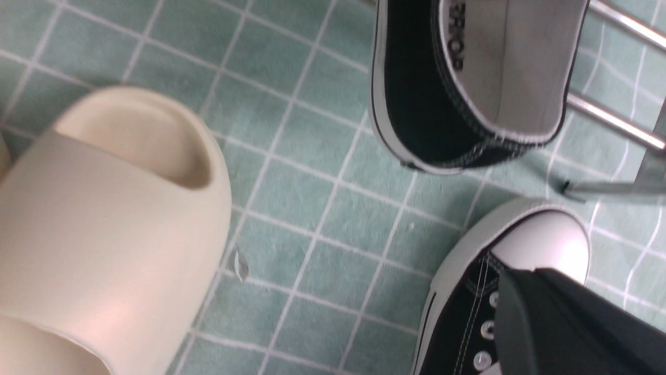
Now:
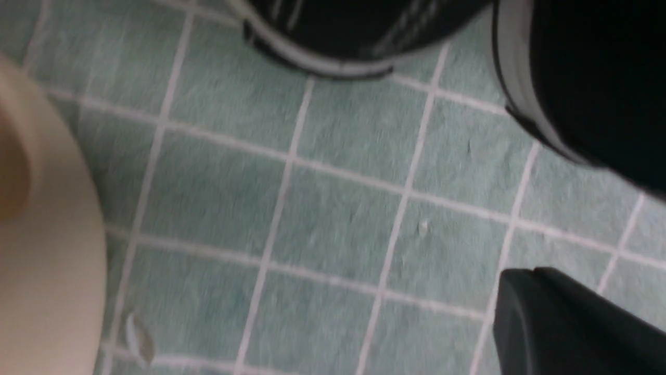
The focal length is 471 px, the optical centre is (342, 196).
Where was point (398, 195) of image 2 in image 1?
[398, 207]
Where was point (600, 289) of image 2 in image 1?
hidden
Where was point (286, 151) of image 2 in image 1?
[336, 177]
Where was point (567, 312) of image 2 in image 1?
on the gripper
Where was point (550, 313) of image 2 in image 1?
on the gripper
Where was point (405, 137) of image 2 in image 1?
[405, 174]
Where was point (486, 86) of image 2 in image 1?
hidden
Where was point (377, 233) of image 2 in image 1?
[383, 229]
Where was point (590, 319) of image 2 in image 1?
on the gripper
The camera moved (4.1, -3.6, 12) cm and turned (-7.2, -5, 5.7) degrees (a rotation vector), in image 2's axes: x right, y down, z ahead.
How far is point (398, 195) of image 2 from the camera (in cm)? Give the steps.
Same point in image 1: (398, 207)
Lens distortion: small
With the camera's turn undone = (398, 207) rotated by (7.2, 5, -5.7) degrees = (439, 140)
Disparity in y = 140 - 195 = -55 px
Pixels from centre = 140 - 196 = -56 px
Depth = (focal length * move down - pixels from centre * move ahead) / disparity = (471 * (-3.6) - (-56) * 12) / (-55) = (-1695.6 - (-672)) / (-55) = -1023.6 / (-55) = 18.6 cm
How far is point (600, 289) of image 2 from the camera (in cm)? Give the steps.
Same point in image 1: hidden, so can't triangulate
Estimated depth: about 20.4 cm
